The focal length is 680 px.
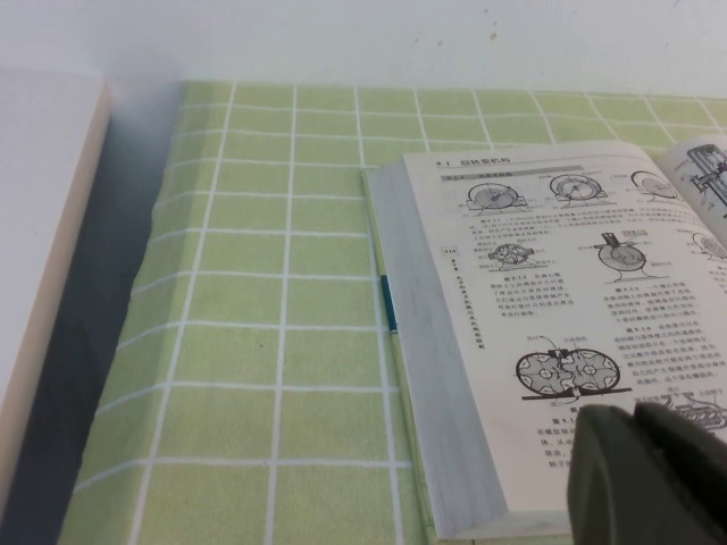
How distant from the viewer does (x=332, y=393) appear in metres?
0.317

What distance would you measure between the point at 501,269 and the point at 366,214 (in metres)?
0.108

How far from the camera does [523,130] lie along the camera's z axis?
541 millimetres

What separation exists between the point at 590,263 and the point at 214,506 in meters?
0.226

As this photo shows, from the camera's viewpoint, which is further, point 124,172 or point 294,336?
point 124,172

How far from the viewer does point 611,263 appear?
1.198 ft

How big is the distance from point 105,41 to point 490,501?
1.553 feet

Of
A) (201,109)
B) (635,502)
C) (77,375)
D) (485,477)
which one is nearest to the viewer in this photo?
(635,502)

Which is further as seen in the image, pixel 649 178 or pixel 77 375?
pixel 77 375

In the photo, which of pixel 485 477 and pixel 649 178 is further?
pixel 649 178

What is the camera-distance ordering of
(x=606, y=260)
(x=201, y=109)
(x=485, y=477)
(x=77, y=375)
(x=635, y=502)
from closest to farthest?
(x=635, y=502) → (x=485, y=477) → (x=606, y=260) → (x=201, y=109) → (x=77, y=375)

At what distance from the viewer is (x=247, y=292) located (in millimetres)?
370

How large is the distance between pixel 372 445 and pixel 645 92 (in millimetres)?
460

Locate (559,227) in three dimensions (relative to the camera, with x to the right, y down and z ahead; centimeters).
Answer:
(11.4, -3.1, 39.3)

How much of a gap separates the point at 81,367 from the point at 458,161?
1.762 ft

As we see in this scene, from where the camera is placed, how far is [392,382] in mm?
323

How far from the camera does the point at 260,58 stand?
56.8cm

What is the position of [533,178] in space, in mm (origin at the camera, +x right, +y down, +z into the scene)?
(109, -65, 436)

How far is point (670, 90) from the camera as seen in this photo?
23.82 inches

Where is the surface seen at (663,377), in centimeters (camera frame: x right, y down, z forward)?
(13.3, 4.2, 30.2)

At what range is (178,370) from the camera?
1.057ft

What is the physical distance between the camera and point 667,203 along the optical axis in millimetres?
411

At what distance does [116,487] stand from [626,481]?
237mm
